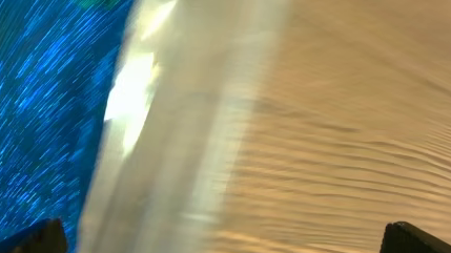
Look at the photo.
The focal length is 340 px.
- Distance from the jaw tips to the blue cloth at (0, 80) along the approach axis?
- 14.5 centimeters
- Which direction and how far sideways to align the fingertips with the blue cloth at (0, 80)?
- left by 15.2 centimeters
